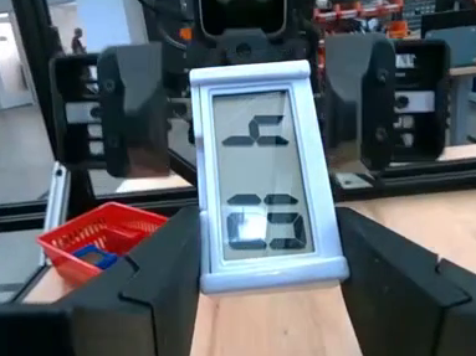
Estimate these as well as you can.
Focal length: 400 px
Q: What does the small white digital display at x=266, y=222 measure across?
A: About 0.023 metres across.
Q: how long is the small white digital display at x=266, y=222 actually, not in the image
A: around 0.045 metres
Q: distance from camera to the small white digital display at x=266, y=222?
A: 0.106 metres or so.
